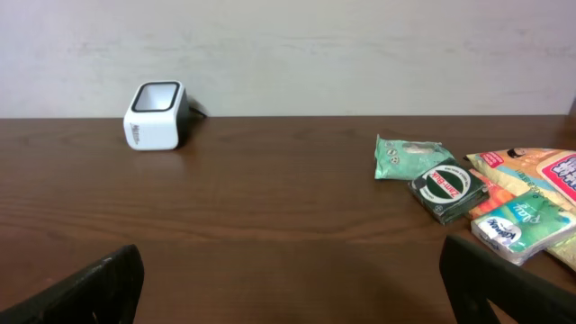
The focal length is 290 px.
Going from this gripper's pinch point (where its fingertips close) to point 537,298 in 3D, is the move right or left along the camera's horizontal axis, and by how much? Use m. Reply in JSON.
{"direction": "right", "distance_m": 0.052}

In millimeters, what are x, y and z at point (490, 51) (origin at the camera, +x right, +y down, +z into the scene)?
(391, -208, 552)

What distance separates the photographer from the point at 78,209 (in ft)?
1.25

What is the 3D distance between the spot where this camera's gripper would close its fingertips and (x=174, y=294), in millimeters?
224

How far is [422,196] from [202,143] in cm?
37.2

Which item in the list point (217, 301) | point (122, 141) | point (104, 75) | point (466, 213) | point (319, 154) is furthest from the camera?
point (104, 75)

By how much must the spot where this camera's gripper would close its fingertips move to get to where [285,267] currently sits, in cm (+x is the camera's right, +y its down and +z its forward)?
(0.1, 7.4, 20.0)

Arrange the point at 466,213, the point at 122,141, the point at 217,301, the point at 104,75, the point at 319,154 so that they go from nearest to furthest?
the point at 217,301, the point at 466,213, the point at 319,154, the point at 122,141, the point at 104,75

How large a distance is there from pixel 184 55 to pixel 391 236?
1.613 ft

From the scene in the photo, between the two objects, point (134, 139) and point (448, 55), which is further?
point (448, 55)

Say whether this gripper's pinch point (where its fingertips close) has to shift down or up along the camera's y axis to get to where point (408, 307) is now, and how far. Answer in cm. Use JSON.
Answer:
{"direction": "down", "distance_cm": 9.4}

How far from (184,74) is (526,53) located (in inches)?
26.13

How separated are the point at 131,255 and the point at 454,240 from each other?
0.322 feet

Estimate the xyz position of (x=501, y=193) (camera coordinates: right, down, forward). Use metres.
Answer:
(0.255, 0.038, 0.340)

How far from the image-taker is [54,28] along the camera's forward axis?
1.804 ft

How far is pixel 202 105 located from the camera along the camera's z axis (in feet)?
2.04

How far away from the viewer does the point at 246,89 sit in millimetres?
601

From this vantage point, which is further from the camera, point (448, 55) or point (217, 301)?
point (448, 55)

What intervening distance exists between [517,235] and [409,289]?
0.12 metres

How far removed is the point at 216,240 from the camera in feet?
1.08

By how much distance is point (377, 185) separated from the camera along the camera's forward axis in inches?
16.08

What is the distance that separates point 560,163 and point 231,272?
395 millimetres

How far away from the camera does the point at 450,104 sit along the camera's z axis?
0.61m

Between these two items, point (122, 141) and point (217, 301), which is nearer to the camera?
point (217, 301)

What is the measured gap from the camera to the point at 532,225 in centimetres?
28.7

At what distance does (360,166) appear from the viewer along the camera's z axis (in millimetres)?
451

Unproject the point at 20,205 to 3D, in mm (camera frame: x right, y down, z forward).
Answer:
(-359, 61, 391)
